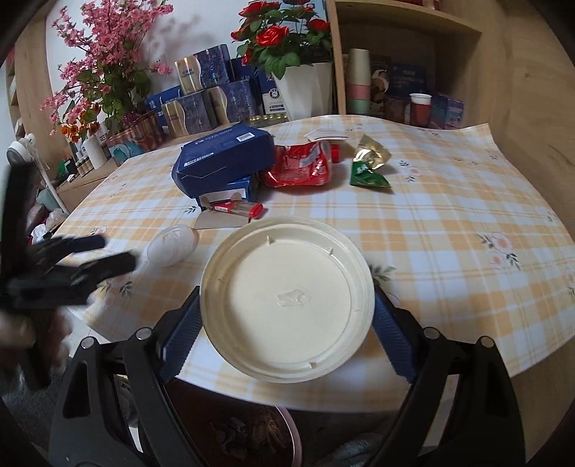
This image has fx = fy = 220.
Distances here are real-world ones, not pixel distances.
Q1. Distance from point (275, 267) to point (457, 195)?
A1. approximately 293 millimeters

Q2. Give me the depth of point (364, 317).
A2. approximately 96 millimeters

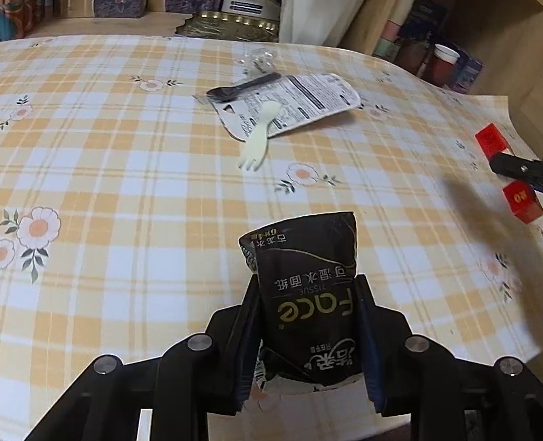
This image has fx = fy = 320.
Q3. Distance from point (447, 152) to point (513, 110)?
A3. approximately 525 millimeters

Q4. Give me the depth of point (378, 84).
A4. approximately 521 millimeters

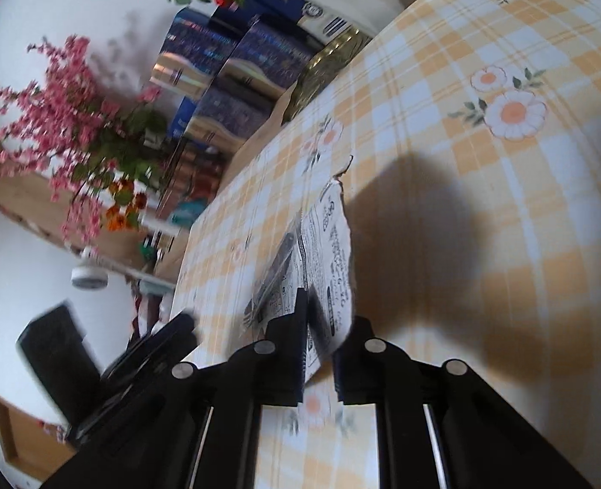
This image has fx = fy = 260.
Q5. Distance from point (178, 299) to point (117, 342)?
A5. approximately 1933 millimeters

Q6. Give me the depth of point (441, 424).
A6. approximately 51 millimeters

